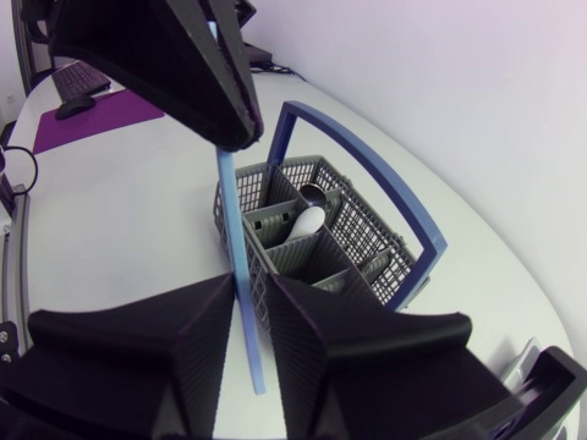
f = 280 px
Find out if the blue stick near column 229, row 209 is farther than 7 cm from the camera yes
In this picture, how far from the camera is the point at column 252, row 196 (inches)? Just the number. 14.2
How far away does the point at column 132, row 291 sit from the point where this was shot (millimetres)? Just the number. 300
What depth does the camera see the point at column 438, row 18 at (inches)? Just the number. 18.9
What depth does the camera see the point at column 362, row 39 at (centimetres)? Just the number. 68.4
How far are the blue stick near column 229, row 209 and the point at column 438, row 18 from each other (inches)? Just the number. 28.7
